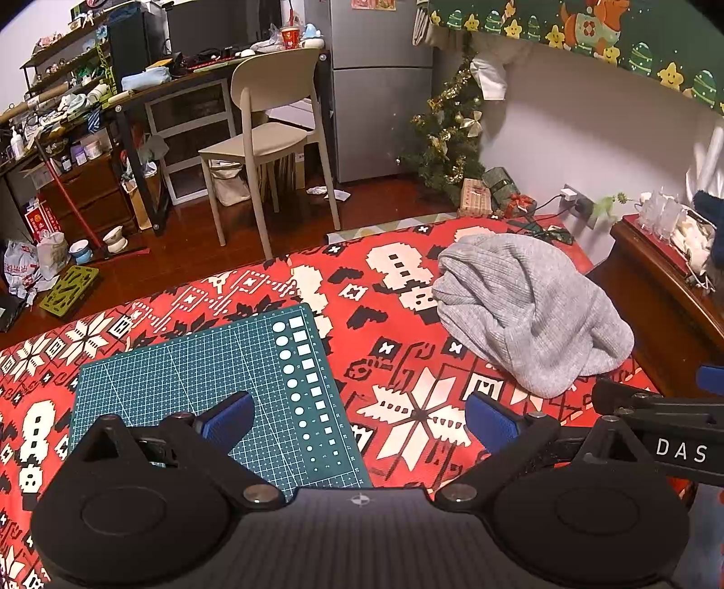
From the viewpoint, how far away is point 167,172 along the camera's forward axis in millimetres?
1495

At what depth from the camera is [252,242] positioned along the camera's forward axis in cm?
133.6

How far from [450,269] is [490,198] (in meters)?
1.010

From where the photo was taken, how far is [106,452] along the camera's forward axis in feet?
0.237

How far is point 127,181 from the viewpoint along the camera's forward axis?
1269 millimetres

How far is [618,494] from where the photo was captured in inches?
1.81

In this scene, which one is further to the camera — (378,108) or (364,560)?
(378,108)

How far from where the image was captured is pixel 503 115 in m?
1.124

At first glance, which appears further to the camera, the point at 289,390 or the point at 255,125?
the point at 255,125

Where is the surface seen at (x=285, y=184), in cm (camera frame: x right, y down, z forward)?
(-37.8, -65.2, 155.6)

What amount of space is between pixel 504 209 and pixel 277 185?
3.450 feet

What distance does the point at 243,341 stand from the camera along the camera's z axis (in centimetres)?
32.7

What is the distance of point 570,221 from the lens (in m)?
1.003

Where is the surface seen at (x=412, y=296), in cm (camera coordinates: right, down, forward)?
(5.5, -2.1, 36.5)

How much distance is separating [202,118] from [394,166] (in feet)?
3.456

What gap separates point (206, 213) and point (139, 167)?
0.443m

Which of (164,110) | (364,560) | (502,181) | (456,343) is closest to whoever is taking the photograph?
(364,560)
